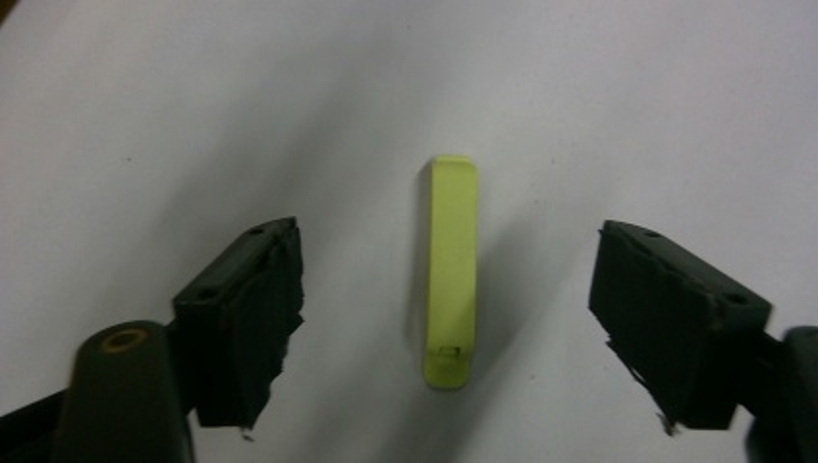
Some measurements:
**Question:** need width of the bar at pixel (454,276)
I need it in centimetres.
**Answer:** Probably around 1.3 cm.

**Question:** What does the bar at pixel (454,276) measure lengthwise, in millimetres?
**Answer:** 67 mm, roughly.

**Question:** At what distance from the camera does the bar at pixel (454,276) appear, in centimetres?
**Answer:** Maybe 11.9 cm.

